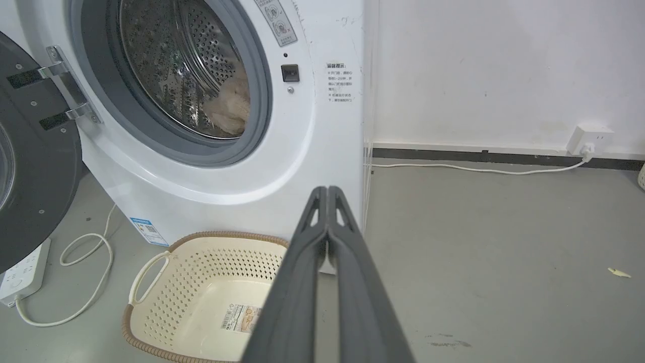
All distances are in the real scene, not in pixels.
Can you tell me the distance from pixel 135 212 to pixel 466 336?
0.80 metres

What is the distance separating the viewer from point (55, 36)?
371 mm

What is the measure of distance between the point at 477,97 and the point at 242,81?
70.3 cm

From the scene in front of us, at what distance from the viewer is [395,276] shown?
23.45 inches

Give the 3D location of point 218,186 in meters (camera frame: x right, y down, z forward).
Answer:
(-0.206, 0.015, 0.499)

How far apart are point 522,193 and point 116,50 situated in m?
1.09

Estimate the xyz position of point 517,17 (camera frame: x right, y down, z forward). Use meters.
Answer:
(0.513, -0.419, 0.614)

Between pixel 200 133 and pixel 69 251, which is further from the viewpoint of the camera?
pixel 69 251

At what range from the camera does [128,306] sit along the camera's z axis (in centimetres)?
42.7

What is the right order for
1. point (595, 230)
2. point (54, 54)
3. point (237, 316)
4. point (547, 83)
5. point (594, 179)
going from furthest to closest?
1. point (594, 179)
2. point (547, 83)
3. point (595, 230)
4. point (237, 316)
5. point (54, 54)

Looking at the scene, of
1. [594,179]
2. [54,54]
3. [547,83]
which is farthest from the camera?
[594,179]

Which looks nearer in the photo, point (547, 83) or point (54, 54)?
point (54, 54)

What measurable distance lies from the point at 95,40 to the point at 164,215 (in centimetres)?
37.2

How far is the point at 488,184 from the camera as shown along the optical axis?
2.617ft

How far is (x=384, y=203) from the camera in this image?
2.571 ft

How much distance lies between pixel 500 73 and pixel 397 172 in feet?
1.38

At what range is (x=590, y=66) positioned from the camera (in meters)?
0.64

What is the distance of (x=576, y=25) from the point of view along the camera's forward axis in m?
0.59

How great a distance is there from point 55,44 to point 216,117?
0.34 metres

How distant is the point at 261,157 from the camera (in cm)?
42.7

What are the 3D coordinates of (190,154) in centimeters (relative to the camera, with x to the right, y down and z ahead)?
(-24.7, -4.6, 46.9)

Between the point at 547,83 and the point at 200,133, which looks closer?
the point at 200,133

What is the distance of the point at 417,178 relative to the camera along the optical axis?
0.86 meters
